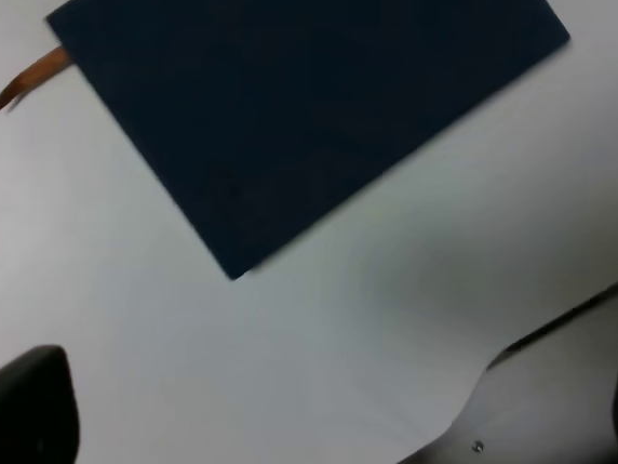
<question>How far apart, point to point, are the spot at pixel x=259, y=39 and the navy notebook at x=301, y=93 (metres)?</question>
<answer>0.034</answer>
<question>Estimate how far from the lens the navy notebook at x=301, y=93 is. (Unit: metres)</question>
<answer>0.332</answer>
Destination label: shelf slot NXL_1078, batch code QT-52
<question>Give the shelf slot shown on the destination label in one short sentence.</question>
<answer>The shelf slot is NXL_1078.</answer>
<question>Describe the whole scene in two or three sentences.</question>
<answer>A dark navy, rectangular book-like object lies at an angle on a plain white surface, with a brown ribbon sticking out from its left side. Parts of what looks like a gripper show at the lower corners, a dark piece on the left and a grey piece with a small screw on the right.</answer>
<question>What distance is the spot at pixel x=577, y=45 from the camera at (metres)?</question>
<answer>0.361</answer>
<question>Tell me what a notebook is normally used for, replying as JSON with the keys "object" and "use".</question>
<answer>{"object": "notebook", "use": "writing notes"}</answer>
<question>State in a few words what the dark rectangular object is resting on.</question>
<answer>A plain white surface</answer>
